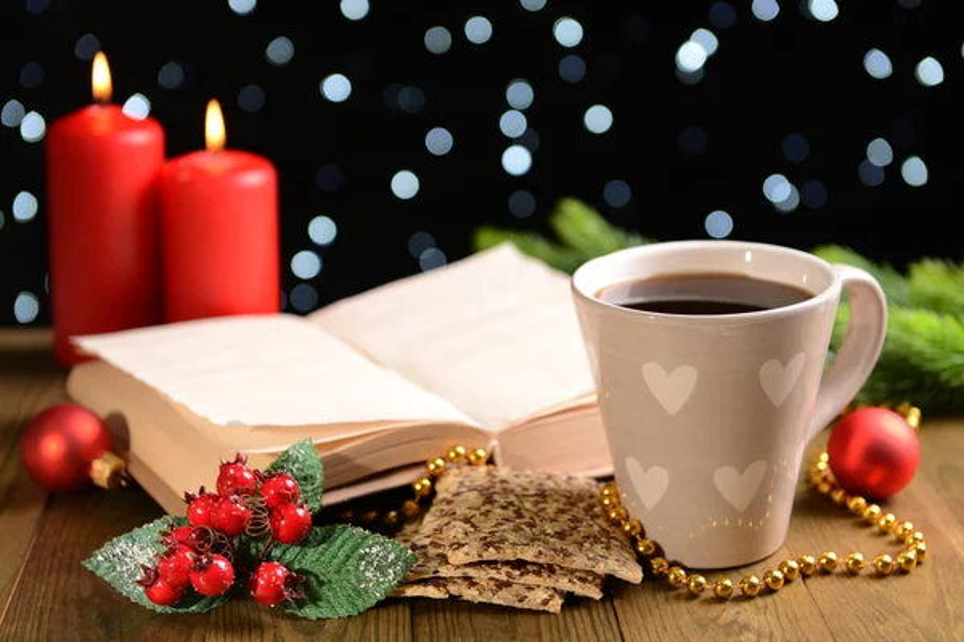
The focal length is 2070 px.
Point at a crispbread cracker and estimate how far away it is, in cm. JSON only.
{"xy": [526, 522], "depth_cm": 76.6}
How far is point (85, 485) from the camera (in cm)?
84.7
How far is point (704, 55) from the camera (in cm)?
116.4
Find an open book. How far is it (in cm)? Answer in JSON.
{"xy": [362, 384], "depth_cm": 84.2}
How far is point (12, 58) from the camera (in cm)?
111.9
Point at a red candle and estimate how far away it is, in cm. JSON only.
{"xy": [103, 220], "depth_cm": 97.6}
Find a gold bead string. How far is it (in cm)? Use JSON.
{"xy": [701, 581], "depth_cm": 75.3}
